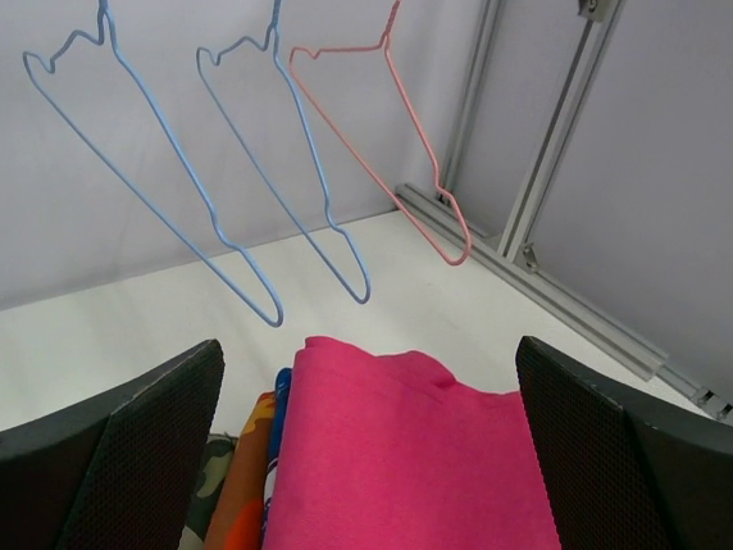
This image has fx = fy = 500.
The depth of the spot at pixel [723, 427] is 8.2cm.
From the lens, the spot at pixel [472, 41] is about 96.6cm away.
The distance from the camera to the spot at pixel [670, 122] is 72.8cm.
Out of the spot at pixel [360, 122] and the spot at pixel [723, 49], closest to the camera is the spot at pixel [723, 49].
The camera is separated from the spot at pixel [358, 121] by 90.6cm.
